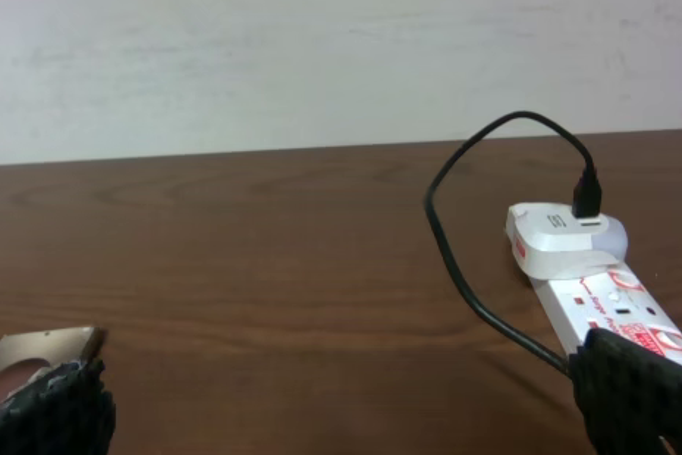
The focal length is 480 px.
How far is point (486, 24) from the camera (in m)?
0.53
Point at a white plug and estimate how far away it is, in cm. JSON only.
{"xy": [565, 247], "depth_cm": 31.3}
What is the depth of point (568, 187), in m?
0.47
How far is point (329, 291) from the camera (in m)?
0.37
